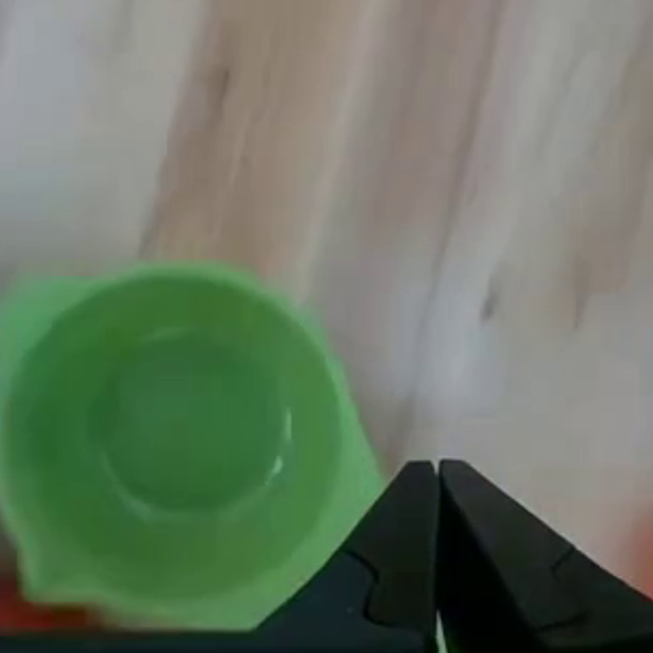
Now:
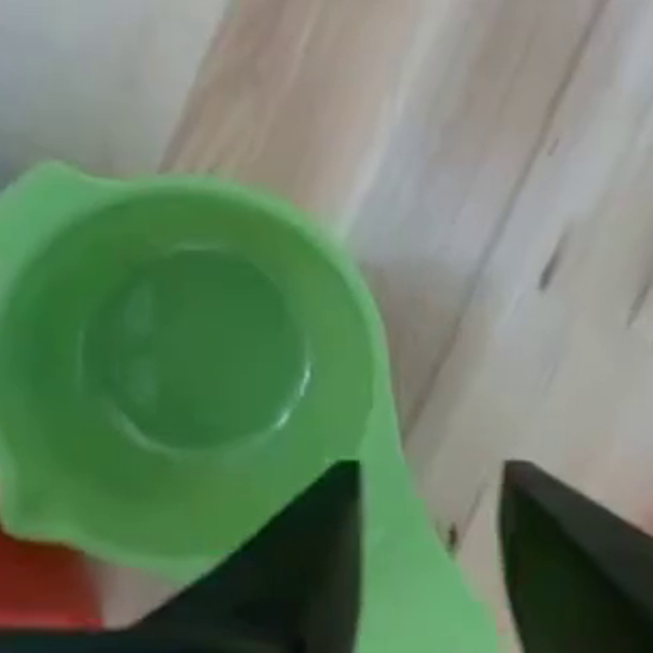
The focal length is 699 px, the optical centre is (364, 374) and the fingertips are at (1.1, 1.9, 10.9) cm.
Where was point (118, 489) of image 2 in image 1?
[126, 550]
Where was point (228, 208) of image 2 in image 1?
[191, 286]
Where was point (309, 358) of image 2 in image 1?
[287, 408]
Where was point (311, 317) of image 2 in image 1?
[280, 376]
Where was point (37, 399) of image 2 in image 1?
[43, 477]
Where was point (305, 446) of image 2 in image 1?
[302, 489]
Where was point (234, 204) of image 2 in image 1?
[195, 281]
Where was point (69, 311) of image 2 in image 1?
[66, 399]
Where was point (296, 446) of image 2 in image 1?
[294, 490]
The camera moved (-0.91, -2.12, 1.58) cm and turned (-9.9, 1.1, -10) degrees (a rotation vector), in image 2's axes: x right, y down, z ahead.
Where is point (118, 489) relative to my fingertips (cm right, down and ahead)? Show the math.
Match in image 1: (126, 550)
Lens distortion: small
With the camera's turn undone = (126, 550) rotated by (9.9, -1.1, 10) degrees = (100, 383)
Parallax in y = 383 - 489 = -106 px
Pixels from centre = 383 - 374 = 9 px
Depth = (focal length · move down - pixels from centre · move ahead) / parallax = (699 · (-2.12) - 9 · 1.58) / (-106) = (-1481.88 - 14.22) / (-106) = -1496.1 / (-106) = 14.1 cm
Right of the camera = (x - centre x) · depth / focal length = (118 - 364) · 14.1 / 699 = -5.0 cm
Down from the camera = (y - centre y) · depth / focal length = (489 - 374) · 14.1 / 699 = 2.3 cm
From the fingertips = (right, down, depth) - fingertips = (-5.0, 2.3, 14.1) - (1.1, 1.9, 10.9) = (-6.1, 0.4, 3.2) cm
Between the fingers? no
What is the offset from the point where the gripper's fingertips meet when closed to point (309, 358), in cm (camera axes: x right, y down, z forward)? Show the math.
Match in image 1: (287, 408)
Lens distortion: small
With the camera's turn undone = (287, 408) rotated by (9.9, -1.1, 10) degrees = (279, 272)
Parallax in y = 272 - 358 = -86 px
Pixels from centre = 272 - 374 = -102 px
Depth = (focal length · move down - pixels from centre · move ahead) / parallax = (699 · (-2.12) - (-102) · 1.58) / (-86) = (-1481.88 - (-161.16)) / (-86) = -1320.72 / (-86) = 15.4 cm
Right of the camera = (x - centre x) · depth / focal length = (309 - 364) · 15.4 / 699 = -1.2 cm
Down from the camera = (y - centre y) · depth / focal length = (358 - 374) · 15.4 / 699 = -0.4 cm
From the fingertips = (right, down, depth) - fingertips = (-1.2, -0.4, 15.4) - (1.1, 1.9, 10.9) = (-2.3, -2.3, 4.5) cm
Between the fingers? no
